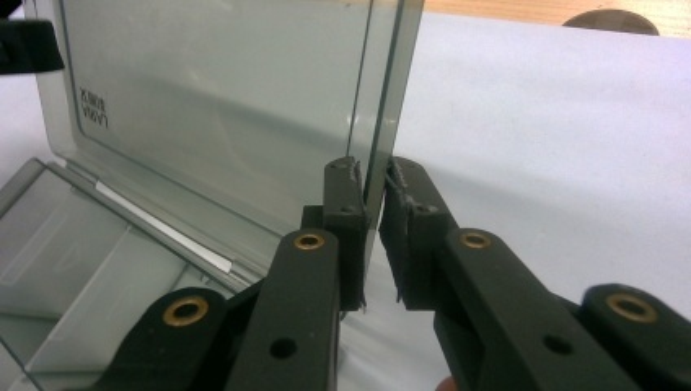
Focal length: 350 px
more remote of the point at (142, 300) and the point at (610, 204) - the point at (142, 300)
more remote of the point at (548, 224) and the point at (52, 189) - the point at (52, 189)
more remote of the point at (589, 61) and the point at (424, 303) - the point at (589, 61)
